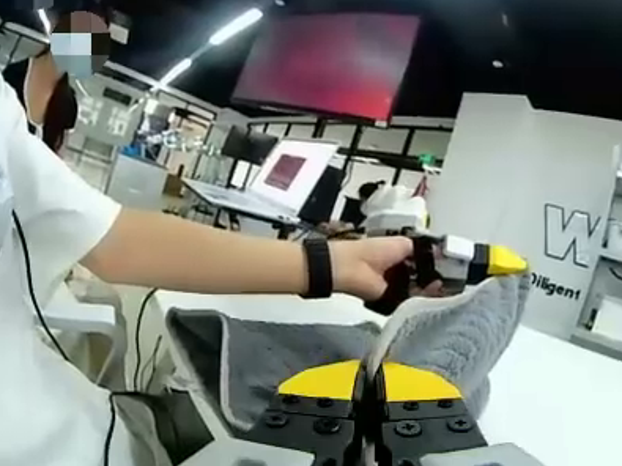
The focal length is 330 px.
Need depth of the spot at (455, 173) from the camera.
~294.3 cm
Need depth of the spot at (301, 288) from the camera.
~32.6 cm
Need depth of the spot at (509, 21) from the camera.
~181.0 cm
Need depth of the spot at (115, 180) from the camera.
~347.7 cm
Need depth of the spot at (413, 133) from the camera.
~428.0 cm
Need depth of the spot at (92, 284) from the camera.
~73.4 cm
